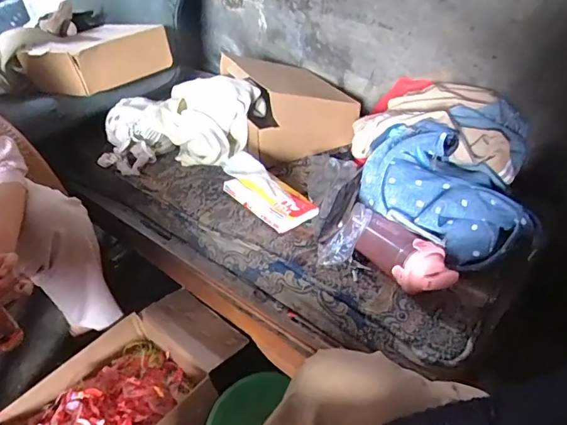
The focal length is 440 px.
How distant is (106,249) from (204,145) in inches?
17.61

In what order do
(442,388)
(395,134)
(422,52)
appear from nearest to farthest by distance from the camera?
1. (442,388)
2. (395,134)
3. (422,52)

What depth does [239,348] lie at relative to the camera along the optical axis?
0.865m

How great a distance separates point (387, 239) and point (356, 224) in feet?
0.221

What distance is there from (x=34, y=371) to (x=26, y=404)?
0.522ft

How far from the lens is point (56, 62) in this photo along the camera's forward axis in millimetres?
912

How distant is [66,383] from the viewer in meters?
0.878

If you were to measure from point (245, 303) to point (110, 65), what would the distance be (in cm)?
60.9

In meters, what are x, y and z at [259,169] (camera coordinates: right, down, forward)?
(-0.046, -0.084, 0.849)

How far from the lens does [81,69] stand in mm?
901

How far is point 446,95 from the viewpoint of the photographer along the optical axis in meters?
0.825

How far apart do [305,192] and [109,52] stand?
1.720ft

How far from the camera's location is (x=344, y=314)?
2.206ft

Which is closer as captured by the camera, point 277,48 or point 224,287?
point 224,287

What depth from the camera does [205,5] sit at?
1214 mm

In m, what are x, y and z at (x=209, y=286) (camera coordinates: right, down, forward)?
(-0.140, 0.139, 0.820)

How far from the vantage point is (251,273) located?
77.0 centimetres

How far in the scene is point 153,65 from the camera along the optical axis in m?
1.032

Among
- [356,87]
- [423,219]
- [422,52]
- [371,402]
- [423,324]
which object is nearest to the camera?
[371,402]

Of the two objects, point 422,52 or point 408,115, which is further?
point 422,52

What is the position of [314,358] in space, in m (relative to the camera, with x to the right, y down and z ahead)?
(0.034, 0.160, 0.481)

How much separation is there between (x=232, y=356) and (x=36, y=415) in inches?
15.19

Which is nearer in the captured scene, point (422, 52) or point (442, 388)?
point (442, 388)
